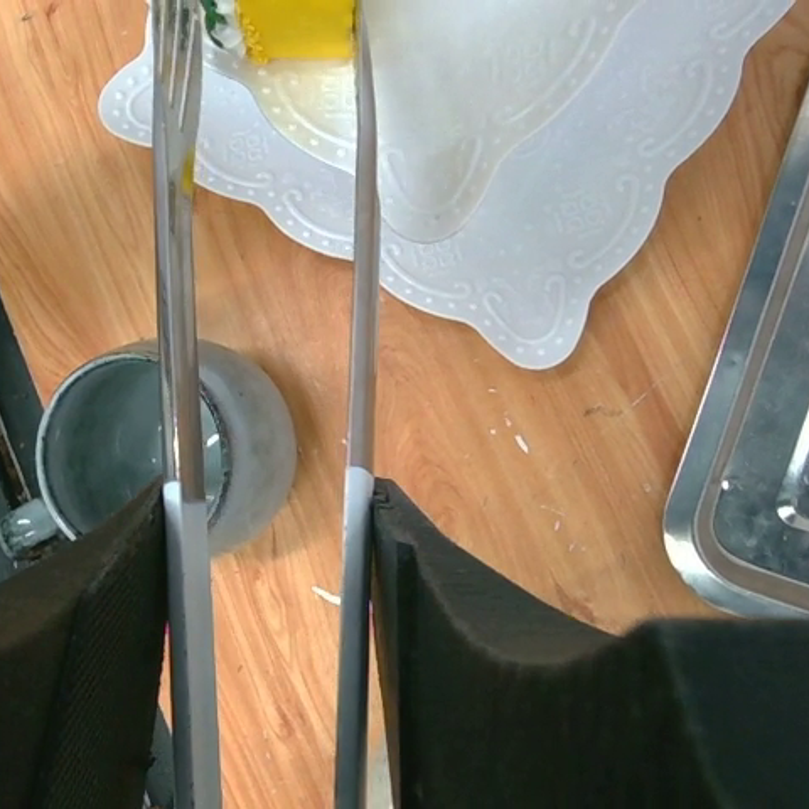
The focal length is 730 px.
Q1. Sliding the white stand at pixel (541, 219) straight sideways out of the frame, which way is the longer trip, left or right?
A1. left

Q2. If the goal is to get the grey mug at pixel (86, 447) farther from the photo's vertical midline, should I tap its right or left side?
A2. right

